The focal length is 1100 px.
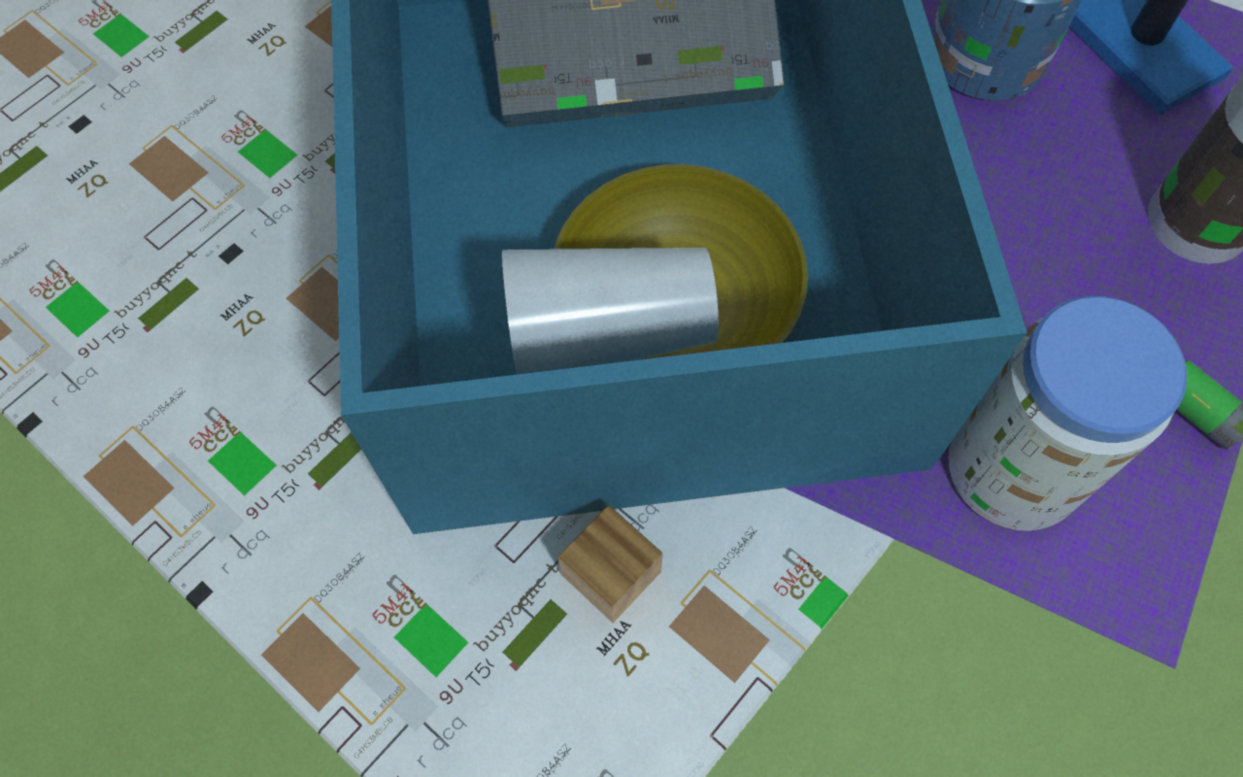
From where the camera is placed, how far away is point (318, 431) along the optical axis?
0.652 m

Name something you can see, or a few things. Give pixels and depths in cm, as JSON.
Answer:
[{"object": "jar", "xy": [1067, 412], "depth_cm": 49.9}, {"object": "cup", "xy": [607, 305], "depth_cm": 56.5}]

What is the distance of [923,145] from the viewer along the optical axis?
56.0 centimetres

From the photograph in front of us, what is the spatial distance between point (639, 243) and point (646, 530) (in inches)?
7.26

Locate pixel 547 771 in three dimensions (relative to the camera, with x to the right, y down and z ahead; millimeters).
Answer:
(-38, 198, 571)

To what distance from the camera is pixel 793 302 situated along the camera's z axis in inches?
25.34

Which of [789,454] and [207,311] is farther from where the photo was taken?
[207,311]

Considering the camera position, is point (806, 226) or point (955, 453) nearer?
point (955, 453)

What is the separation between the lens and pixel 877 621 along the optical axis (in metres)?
1.448

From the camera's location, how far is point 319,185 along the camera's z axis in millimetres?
726

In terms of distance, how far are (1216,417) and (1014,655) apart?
2.898 feet

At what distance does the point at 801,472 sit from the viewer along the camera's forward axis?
2.012 feet

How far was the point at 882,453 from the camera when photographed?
0.601 metres

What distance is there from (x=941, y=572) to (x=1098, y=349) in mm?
1021

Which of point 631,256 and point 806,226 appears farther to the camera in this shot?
point 806,226

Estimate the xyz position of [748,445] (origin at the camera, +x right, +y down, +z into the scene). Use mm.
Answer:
(65, 29, 564)

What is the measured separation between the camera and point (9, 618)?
146.0 cm

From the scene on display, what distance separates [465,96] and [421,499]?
311 mm
